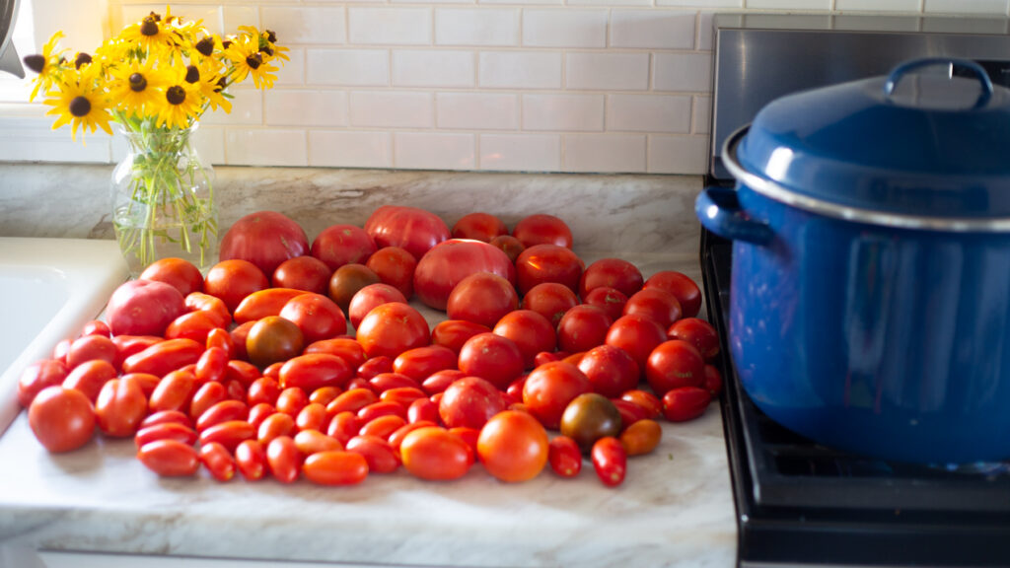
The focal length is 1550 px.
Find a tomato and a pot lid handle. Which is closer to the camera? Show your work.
Tomato: pixel (457, 269), depth ≈ 187.6 cm
Pot lid handle: pixel (945, 62), depth ≈ 145.2 cm
Compare the depths: 145.2 < 187.6
Answer: pot lid handle
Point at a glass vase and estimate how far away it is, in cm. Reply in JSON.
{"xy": [165, 199], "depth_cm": 194.4}
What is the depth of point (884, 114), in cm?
142.8
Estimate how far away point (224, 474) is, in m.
1.536
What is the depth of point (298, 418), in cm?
160.1
